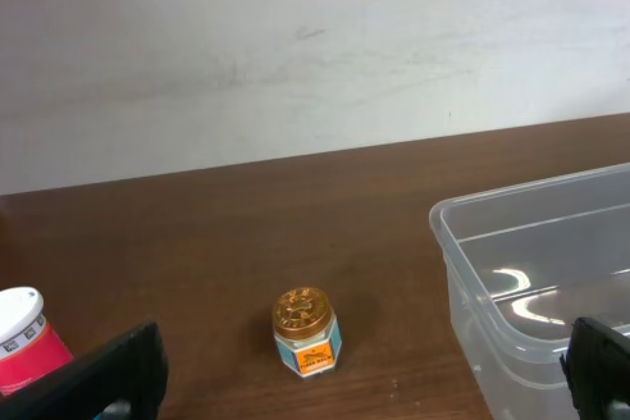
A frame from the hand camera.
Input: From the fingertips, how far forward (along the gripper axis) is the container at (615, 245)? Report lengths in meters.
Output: 0.203m or so.
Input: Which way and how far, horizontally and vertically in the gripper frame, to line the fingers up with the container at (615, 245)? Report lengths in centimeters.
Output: It's 19.3cm right and 10.5cm down in the gripper's frame.
